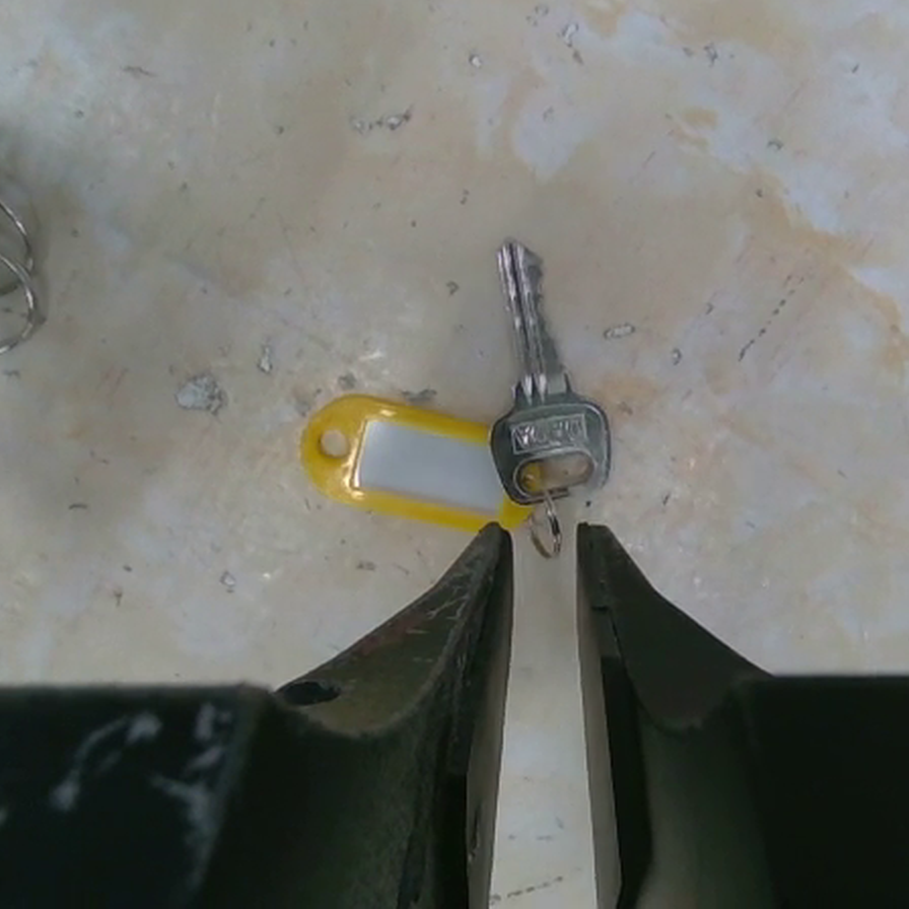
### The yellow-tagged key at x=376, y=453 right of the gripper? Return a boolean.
false

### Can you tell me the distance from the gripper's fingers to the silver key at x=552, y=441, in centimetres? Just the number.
2.3

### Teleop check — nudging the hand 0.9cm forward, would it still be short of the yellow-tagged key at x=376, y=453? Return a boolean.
true

